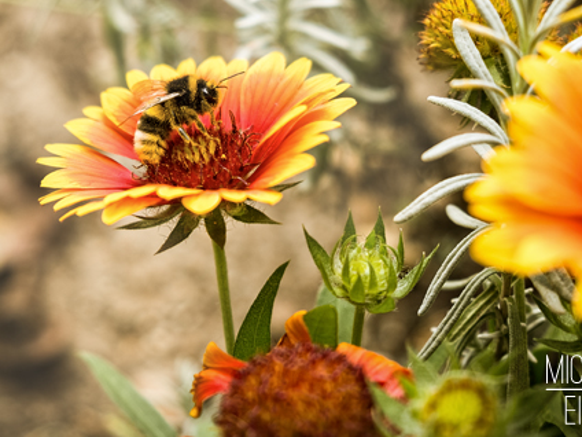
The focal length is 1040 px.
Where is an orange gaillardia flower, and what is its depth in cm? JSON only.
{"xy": [201, 143], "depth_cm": 20.7}
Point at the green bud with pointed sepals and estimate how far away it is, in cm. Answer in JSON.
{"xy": [367, 268], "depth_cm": 17.3}
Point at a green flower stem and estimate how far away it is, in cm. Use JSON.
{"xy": [224, 297], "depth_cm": 17.8}
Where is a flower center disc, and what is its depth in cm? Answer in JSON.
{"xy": [207, 158], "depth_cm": 20.5}
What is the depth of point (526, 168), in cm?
13.5
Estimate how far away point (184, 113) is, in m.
0.207
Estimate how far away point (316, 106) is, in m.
0.182
